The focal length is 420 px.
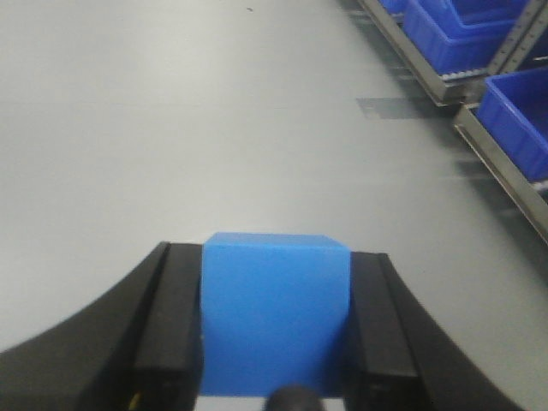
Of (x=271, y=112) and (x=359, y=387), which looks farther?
(x=271, y=112)

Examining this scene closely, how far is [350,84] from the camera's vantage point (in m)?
1.919

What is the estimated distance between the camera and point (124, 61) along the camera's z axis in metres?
1.772

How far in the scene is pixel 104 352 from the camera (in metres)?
0.068

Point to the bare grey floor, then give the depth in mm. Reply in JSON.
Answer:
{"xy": [172, 128], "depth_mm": 1536}

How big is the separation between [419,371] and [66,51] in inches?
77.38

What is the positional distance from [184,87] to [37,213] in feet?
2.530

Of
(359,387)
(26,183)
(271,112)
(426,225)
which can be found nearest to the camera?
(359,387)

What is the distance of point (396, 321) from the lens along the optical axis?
0.088 metres

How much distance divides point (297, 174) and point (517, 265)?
0.773m

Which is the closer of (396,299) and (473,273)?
(396,299)

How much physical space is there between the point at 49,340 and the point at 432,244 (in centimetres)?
139.9

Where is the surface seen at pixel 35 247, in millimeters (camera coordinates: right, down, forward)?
(-623, 163, 1161)

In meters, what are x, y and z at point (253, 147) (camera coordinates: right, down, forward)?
(-0.042, -0.143, 1.539)

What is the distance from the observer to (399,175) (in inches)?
62.12

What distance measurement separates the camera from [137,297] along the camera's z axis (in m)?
0.087

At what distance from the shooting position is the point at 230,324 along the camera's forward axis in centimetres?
9.9

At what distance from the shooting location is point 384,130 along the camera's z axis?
1.747 m

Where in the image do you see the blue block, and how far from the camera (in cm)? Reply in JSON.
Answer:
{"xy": [276, 321], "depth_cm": 9.9}

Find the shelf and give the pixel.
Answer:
[501, 175]
